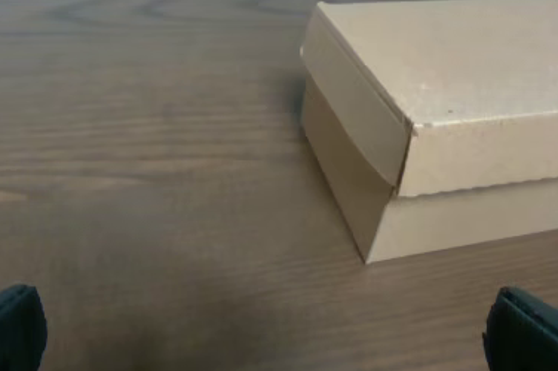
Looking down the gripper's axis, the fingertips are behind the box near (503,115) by 13 centimeters.
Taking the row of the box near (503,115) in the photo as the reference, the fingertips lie below it.
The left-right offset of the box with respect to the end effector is 11 centimeters right.
